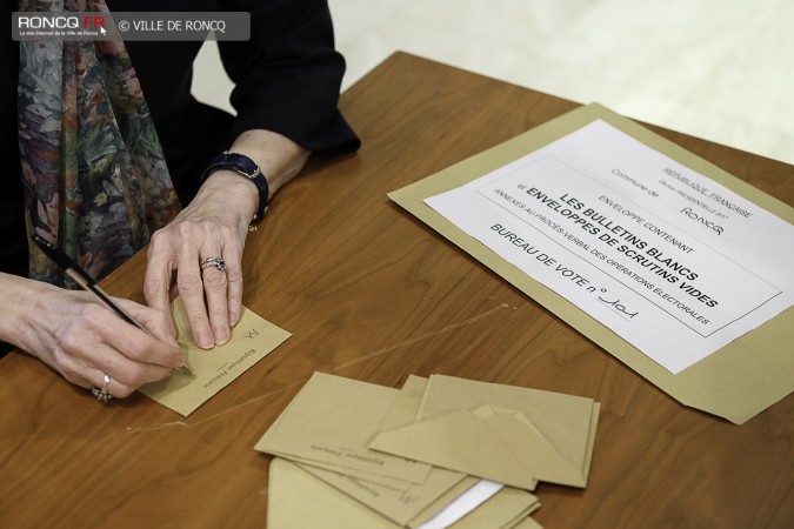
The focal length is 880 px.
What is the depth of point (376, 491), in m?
0.74
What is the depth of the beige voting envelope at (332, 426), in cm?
80.1
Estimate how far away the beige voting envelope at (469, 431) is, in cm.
78.5
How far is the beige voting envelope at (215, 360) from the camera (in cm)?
88.6
